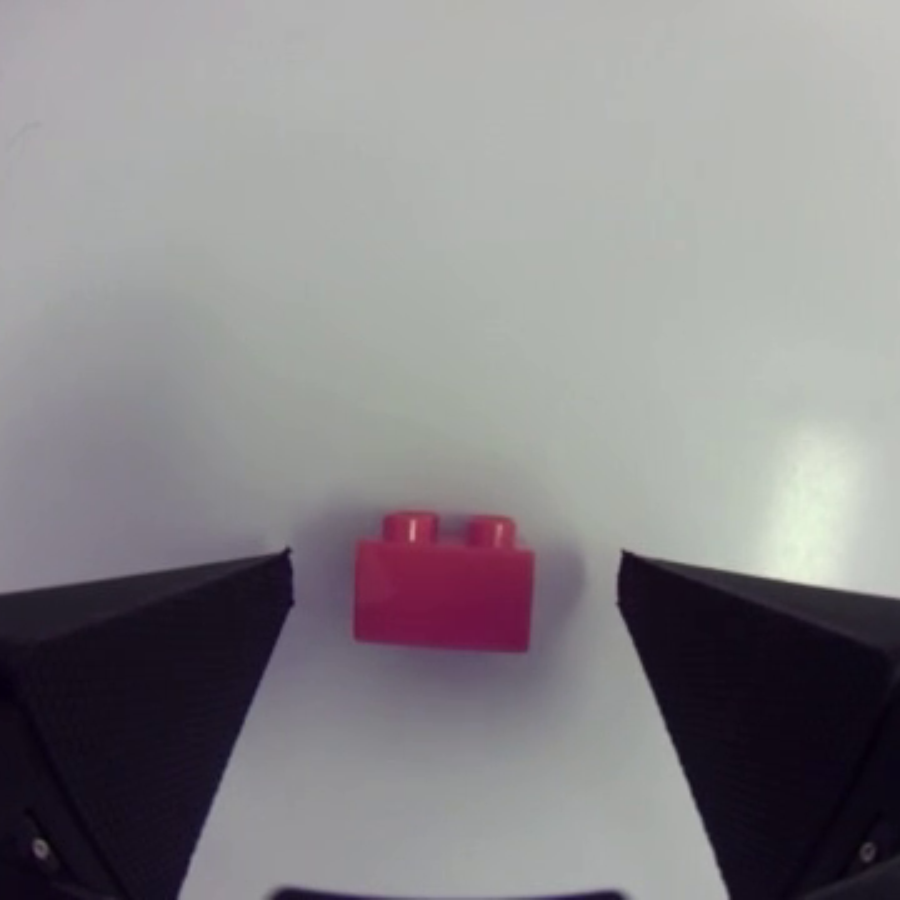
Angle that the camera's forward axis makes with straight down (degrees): 5 degrees
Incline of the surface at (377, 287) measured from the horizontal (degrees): 0 degrees
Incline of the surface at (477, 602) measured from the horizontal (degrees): 2 degrees
